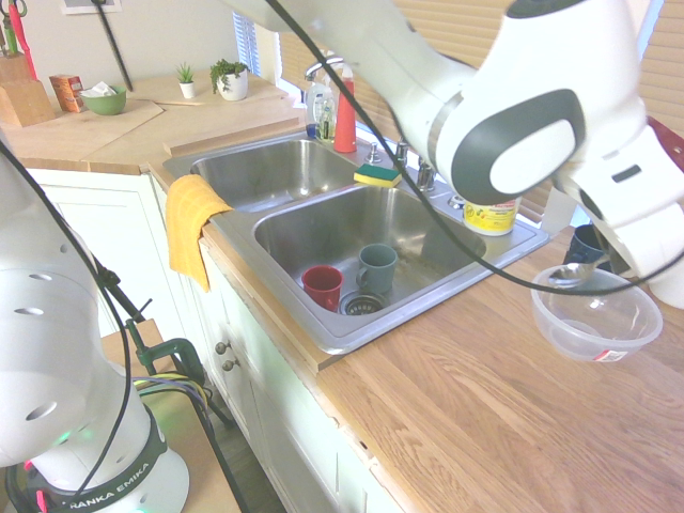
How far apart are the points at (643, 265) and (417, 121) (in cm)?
23.6
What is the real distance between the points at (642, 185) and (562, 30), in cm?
14.3
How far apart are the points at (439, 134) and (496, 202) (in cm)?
7.5
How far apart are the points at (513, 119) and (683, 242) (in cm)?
18.7
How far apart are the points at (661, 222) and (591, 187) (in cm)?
5.9
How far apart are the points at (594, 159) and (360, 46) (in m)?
0.223
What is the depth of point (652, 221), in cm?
34.6
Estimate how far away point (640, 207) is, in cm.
33.7
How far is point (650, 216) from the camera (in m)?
0.348
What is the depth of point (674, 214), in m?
0.341
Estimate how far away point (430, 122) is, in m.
0.367
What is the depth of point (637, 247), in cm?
35.4
